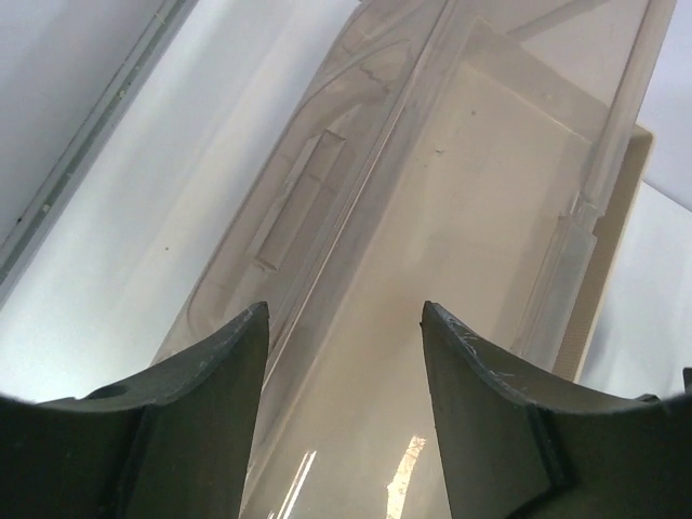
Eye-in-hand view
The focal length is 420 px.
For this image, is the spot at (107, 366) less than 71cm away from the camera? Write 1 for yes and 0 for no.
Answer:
1
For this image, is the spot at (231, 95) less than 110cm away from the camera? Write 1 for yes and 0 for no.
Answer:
1
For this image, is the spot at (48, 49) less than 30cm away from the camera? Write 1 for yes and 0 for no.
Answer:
0
